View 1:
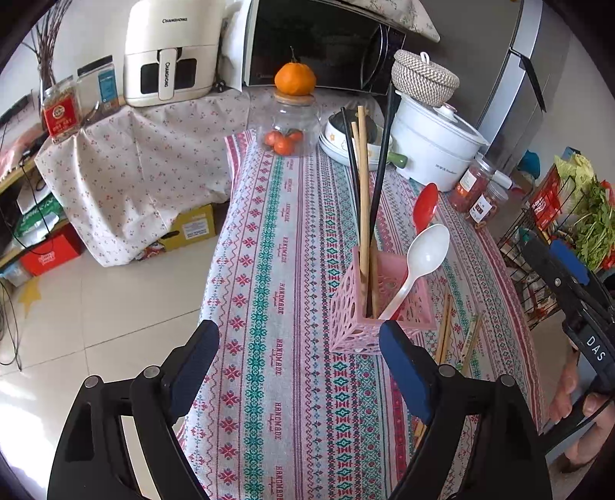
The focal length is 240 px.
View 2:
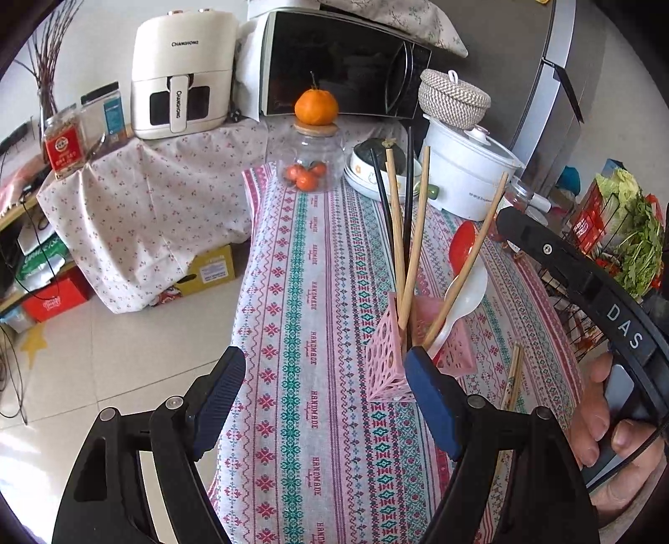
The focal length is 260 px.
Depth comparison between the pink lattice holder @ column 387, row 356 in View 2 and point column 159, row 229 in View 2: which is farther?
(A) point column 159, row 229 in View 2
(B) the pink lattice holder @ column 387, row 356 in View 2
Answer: A
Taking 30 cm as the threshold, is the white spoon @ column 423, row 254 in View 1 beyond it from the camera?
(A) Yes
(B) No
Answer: B
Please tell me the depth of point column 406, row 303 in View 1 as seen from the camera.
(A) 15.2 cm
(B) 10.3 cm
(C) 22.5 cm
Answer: C
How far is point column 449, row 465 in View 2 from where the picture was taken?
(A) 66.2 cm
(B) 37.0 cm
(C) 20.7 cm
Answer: C
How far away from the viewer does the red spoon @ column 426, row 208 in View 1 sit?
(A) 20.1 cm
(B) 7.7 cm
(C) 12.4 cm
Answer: A
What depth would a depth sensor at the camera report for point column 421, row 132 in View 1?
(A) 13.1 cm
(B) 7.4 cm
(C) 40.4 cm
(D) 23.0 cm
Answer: C
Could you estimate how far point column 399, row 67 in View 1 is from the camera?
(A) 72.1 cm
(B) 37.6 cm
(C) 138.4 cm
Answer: B
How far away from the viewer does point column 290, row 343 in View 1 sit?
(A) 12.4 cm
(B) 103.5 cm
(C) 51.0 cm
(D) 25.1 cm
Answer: D
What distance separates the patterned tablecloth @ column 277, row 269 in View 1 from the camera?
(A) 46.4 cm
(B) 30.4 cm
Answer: B
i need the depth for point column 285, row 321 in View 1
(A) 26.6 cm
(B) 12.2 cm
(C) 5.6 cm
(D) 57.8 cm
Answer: A
